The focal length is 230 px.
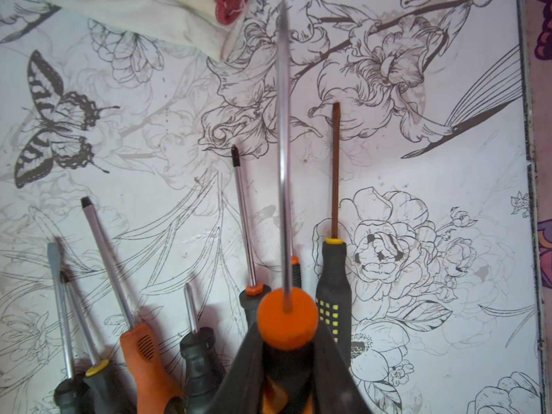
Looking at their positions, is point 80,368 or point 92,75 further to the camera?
point 80,368

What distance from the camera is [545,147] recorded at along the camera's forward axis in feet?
0.71

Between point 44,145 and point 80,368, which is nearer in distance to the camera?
point 44,145

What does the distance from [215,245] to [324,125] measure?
4.83 inches

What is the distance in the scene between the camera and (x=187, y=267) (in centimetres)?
19.1

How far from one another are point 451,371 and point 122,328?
287 mm

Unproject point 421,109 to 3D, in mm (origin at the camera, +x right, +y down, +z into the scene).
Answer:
(116, -72, 177)

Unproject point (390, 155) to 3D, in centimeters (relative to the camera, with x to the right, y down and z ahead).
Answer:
(9.2, -3.9, 18.2)

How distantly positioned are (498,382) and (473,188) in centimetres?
17.2

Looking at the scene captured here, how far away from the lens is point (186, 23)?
16.1 centimetres

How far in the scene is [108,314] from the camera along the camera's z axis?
0.641 feet

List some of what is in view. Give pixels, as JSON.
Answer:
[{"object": "orange-capped screwdriver", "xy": [287, 315]}]

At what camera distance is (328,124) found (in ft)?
0.59

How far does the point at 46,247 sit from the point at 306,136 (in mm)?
215

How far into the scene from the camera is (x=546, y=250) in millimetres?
233

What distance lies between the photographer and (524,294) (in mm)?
196

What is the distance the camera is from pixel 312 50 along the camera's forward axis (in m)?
0.17
